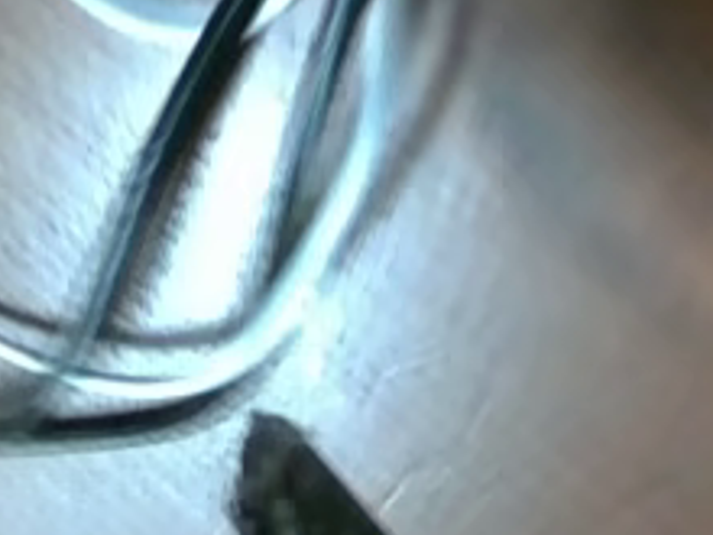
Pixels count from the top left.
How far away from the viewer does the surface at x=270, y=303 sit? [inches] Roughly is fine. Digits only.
6
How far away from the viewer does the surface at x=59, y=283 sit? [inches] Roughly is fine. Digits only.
7
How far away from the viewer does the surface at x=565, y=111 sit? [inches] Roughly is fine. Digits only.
5
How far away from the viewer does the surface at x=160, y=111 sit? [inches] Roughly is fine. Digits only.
6
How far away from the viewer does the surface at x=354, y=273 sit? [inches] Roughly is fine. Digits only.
6
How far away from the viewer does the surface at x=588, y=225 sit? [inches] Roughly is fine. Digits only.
6
